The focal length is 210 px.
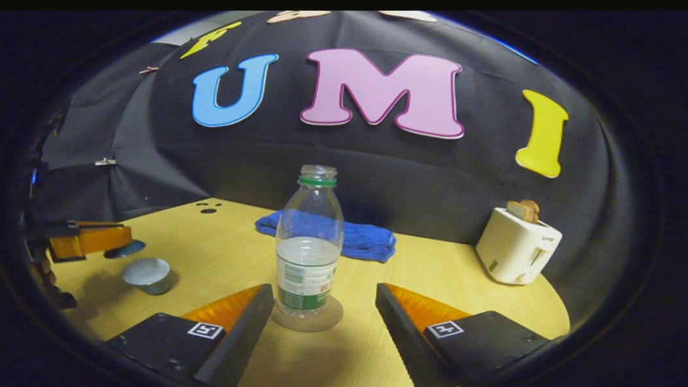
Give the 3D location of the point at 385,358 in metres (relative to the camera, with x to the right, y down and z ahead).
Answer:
(0.051, 0.194, 0.146)

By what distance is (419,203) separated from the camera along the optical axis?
0.452 metres

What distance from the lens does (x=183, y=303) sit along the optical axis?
0.545ft

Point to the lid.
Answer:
[125, 249]

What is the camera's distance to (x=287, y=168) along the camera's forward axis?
19.40 inches

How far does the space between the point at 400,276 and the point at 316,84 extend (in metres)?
0.472

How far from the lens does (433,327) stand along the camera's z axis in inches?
2.67

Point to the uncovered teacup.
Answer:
[147,274]

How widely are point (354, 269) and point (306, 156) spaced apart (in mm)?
303

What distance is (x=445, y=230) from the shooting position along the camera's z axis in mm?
461

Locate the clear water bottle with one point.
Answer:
[309,247]

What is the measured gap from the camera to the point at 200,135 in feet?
1.615

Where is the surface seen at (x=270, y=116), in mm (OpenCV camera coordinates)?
(-174, -218, 448)

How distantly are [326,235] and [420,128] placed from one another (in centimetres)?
34.4

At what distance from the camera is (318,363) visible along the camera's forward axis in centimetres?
13.4

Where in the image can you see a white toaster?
(517, 244)

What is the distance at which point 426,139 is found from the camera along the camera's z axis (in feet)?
1.291

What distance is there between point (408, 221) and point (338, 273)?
24.6cm

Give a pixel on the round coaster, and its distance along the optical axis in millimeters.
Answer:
(323,322), 196 millimeters

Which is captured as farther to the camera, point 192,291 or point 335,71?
point 335,71

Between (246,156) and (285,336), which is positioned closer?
(285,336)

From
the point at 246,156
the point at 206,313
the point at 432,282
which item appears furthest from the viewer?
the point at 246,156
